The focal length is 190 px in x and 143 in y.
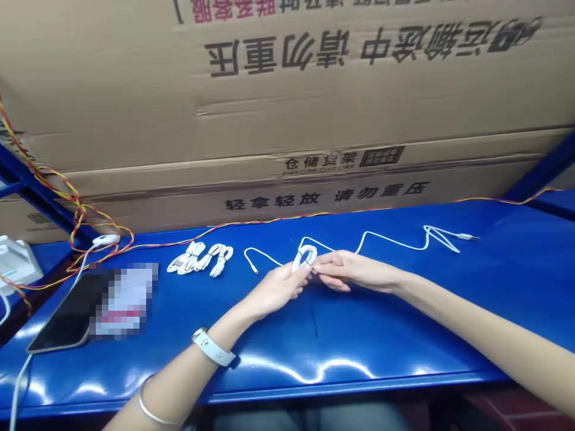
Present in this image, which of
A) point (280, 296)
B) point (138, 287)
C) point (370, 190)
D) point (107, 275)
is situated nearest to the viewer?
point (280, 296)

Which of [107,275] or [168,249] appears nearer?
[107,275]

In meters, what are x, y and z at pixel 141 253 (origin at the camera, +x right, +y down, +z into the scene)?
(-0.339, 0.119, 0.382)

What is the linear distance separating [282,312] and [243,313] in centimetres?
9.2

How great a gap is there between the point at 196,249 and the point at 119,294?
179 mm

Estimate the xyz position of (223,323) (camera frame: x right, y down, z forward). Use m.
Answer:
(-0.076, 0.171, 0.215)

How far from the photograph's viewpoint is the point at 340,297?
1.048 ft

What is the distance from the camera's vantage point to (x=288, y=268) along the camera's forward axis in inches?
11.49

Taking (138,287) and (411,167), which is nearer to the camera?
(138,287)

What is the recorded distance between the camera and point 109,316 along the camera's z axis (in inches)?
11.54

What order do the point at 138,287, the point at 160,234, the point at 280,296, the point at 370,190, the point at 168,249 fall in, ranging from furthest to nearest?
the point at 370,190, the point at 160,234, the point at 168,249, the point at 138,287, the point at 280,296

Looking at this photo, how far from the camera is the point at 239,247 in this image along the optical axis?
0.415m

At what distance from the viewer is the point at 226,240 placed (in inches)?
16.97

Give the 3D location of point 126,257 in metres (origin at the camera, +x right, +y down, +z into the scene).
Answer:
(-0.370, 0.129, 0.369)

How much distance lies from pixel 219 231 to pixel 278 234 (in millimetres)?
149

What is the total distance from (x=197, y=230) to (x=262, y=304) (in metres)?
0.323

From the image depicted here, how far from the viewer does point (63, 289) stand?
0.943ft

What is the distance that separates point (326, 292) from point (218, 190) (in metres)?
0.323

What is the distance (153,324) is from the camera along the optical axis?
0.953 feet

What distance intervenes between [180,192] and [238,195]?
0.129 metres

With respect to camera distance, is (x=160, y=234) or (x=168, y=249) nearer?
(x=168, y=249)

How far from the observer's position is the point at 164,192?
1.191 feet

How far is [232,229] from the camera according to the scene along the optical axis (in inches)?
18.63
